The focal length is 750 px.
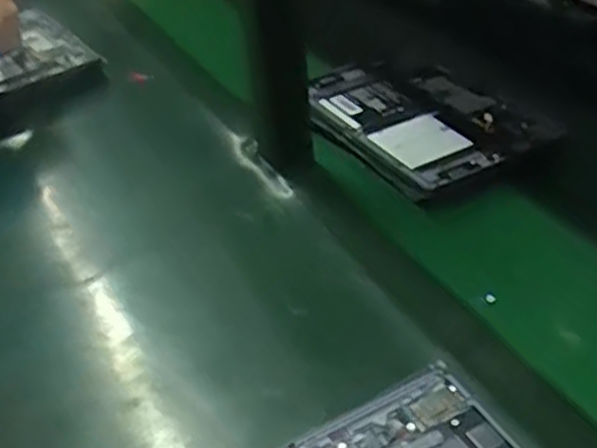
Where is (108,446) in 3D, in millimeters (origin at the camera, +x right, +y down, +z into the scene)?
(-119, 139, 475)

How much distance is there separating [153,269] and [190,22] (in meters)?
0.743

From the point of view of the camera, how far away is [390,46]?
142.8 cm

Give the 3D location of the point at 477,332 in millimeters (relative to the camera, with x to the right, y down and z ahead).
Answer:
(125, 76, 520)

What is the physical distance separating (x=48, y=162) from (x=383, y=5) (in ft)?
2.608

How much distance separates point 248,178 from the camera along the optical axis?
0.702 meters

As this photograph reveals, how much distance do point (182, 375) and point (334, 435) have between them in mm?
138

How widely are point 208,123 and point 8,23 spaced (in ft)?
0.999

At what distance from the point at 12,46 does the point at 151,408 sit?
619 millimetres

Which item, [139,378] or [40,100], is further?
[40,100]

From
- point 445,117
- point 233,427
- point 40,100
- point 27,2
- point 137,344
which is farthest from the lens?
point 27,2

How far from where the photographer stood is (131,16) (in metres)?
1.199

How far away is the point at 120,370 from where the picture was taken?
0.520m

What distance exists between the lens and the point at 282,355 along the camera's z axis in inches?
20.94

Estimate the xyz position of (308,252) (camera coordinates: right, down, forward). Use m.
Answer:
(0.008, 0.022, 0.603)

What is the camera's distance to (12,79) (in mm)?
927

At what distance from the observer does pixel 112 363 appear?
1.724 ft

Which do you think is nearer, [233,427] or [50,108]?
[233,427]

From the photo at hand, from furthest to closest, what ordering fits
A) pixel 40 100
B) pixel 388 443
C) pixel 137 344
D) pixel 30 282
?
pixel 40 100, pixel 30 282, pixel 137 344, pixel 388 443

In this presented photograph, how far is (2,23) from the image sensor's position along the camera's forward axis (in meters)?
0.896

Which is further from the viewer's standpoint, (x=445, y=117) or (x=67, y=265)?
(x=445, y=117)

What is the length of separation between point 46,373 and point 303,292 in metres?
0.191

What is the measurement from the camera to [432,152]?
677mm
